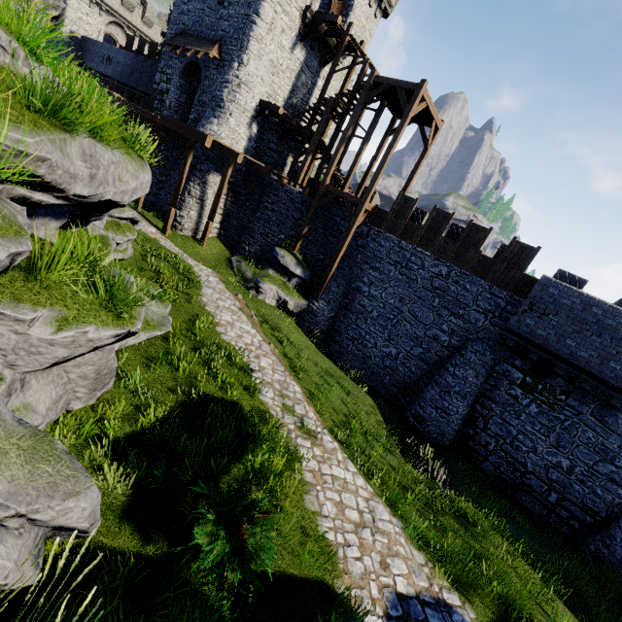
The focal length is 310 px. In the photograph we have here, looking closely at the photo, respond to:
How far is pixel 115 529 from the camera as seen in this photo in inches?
169

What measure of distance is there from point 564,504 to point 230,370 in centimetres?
1512

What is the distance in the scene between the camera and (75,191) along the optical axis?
500 centimetres

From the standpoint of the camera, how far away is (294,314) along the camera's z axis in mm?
18828

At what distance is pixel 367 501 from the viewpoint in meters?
6.86

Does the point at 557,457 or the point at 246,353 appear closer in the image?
the point at 246,353

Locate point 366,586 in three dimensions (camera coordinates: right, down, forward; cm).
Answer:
(92, 454, 512)

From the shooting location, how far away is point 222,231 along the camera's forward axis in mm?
21391

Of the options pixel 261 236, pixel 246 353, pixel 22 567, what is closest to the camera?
pixel 22 567

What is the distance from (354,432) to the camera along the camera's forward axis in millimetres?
10219

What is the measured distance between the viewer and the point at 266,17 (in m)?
17.8

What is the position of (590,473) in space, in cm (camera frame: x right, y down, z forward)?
(1129, 658, 1257)

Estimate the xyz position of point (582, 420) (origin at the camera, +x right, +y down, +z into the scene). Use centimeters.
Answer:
(1107, 446, 1268)

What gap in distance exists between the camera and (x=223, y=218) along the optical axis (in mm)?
21344

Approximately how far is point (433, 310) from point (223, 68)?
1929 cm

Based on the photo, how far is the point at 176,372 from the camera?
25.1 feet

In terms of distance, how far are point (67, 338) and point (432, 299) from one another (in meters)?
15.1

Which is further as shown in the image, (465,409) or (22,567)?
(465,409)

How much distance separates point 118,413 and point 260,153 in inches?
810

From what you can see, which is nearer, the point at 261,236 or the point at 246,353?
the point at 246,353

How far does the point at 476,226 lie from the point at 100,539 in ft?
54.2

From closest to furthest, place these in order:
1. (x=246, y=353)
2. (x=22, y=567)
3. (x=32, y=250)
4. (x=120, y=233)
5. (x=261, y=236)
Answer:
1. (x=22, y=567)
2. (x=32, y=250)
3. (x=246, y=353)
4. (x=120, y=233)
5. (x=261, y=236)

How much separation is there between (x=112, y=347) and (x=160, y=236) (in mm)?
14304
